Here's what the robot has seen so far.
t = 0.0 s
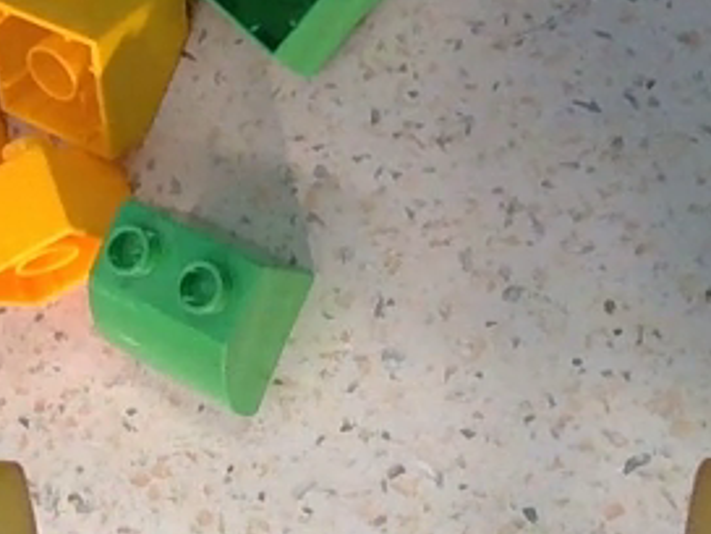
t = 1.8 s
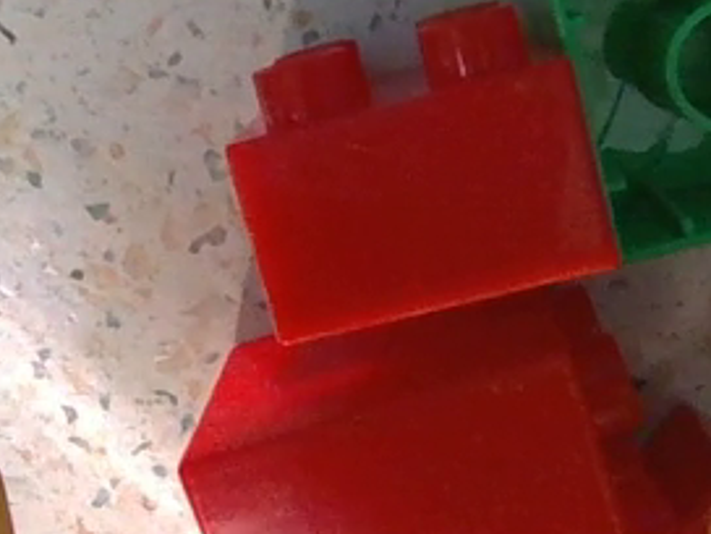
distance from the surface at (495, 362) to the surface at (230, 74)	47 mm
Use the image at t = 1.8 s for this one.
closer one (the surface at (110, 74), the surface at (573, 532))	The surface at (573, 532)
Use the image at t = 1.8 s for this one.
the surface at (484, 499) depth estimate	98 mm
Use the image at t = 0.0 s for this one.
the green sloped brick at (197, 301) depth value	183 mm
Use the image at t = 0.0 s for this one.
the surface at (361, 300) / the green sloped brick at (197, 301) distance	36 mm
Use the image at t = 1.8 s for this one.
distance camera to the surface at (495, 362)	96 mm
